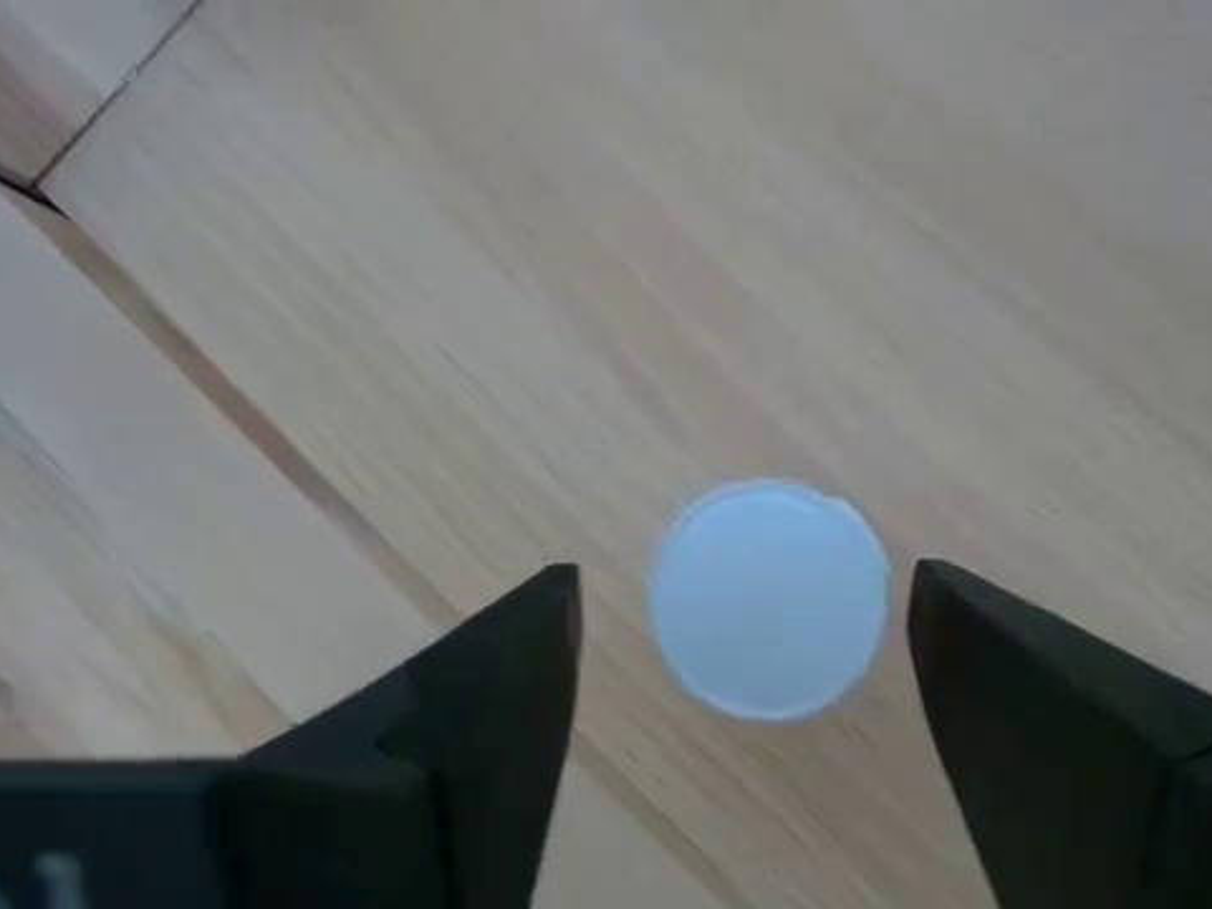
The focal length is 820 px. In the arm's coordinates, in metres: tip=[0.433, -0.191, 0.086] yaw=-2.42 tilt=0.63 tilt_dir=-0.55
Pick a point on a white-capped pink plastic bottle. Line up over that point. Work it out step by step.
White-capped pink plastic bottle: at (768, 599)
Spot straight below the gripper: (749, 598)
Gap right in the image: about 0.004 m
Gap up in the image: about -0.001 m
Image right, in the arm's axes = (cos(yaw), sin(yaw)) = (cos(-2.42), sin(-2.42)) = (-0.751, -0.661)
Image up, in the arm's axes = (-sin(yaw), cos(yaw)) = (0.661, -0.751)
Move = gap right * image right + gap up * image up = 0.004 * (-0.751, -0.661) + (-0.001) * (0.661, -0.751) = (-0.004, -0.002) m
Goal = tip + move = (0.433, -0.191) + (-0.004, -0.002) = (0.429, -0.193) m
Length of the move = sqrt((-0.004)^2 + (-0.002)^2) = 0.004 m
Lined up before the move (within 0.02 m)? 0.004 < 0.02, so yes
